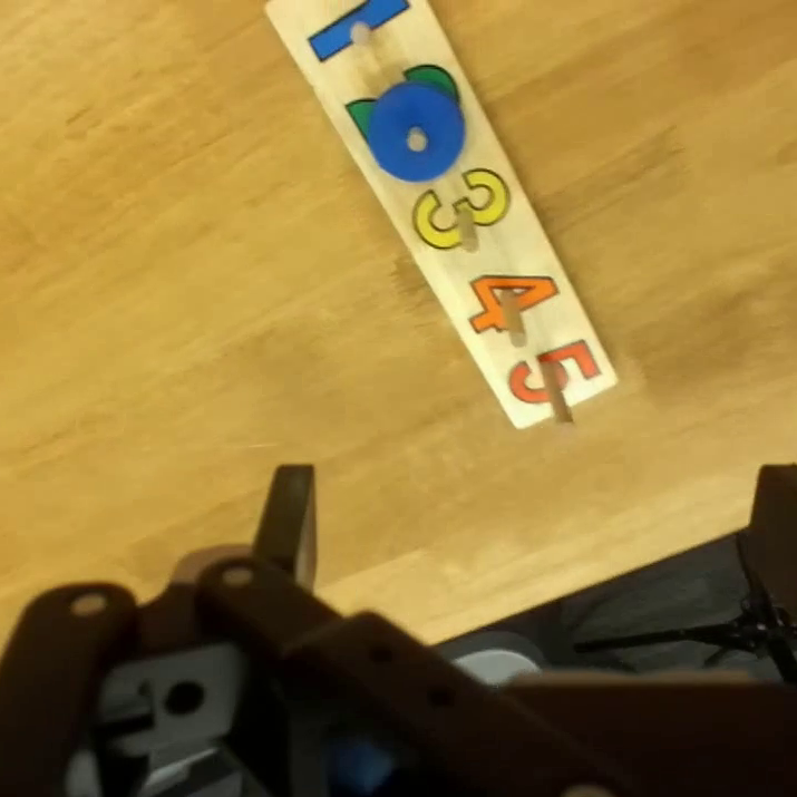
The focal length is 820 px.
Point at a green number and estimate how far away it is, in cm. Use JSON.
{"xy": [435, 77], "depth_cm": 31.3}
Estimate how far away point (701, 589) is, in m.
1.496
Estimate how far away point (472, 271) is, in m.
0.355
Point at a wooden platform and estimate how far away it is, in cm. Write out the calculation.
Pixel: (502, 261)
Endpoints: (393, 225), (507, 157)
Apparent size = √((507 - 393)² + (225 - 157)²) = 133 px
True size ≈ 5.4 cm
Depth = focal length × true size / apparent size = 820 × 5.4 / 133 = 33.3 cm
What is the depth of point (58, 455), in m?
0.417
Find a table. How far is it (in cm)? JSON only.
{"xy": [11, 279], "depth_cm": 36.7}
